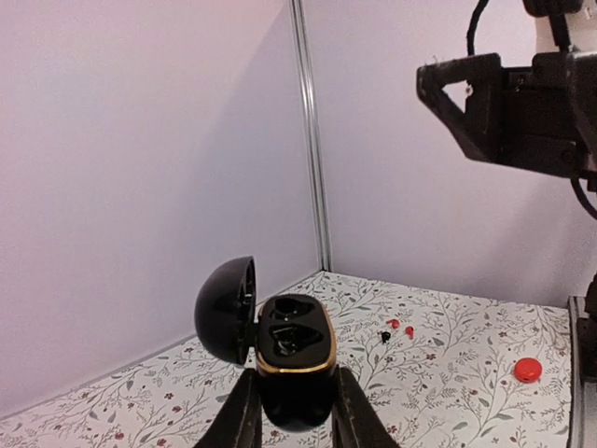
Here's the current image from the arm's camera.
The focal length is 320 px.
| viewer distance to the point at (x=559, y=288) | 0.559 meters |
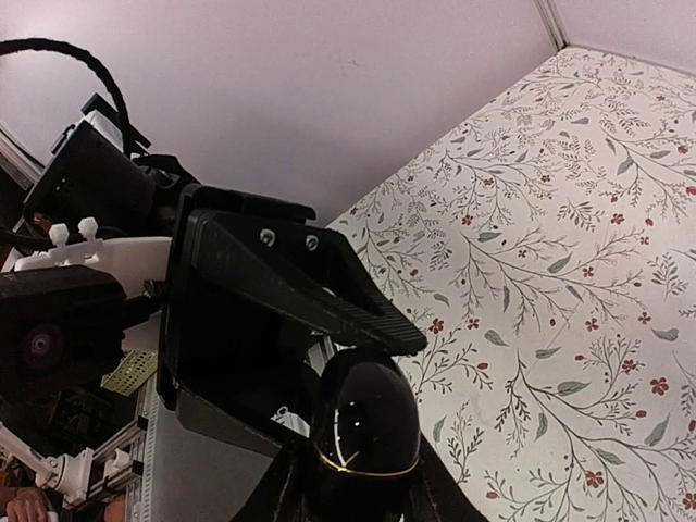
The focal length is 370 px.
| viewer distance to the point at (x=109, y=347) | 0.104 meters |
